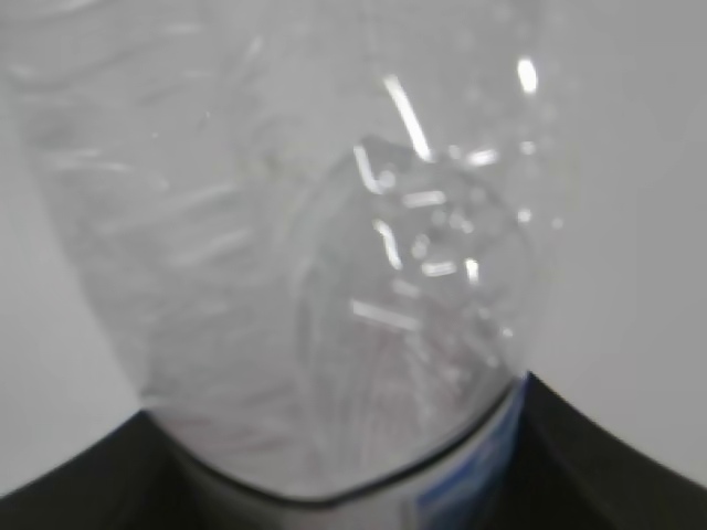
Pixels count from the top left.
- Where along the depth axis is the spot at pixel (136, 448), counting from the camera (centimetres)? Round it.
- roughly 8 cm
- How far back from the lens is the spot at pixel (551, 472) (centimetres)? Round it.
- roughly 7 cm
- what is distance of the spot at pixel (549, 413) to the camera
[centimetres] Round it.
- roughly 9 cm
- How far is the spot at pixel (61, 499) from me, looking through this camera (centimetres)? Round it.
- roughly 6 cm
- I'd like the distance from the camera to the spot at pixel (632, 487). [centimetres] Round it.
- roughly 7 cm
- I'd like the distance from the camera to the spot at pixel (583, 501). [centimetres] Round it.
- roughly 6 cm
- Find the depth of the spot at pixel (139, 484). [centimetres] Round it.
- roughly 7 cm
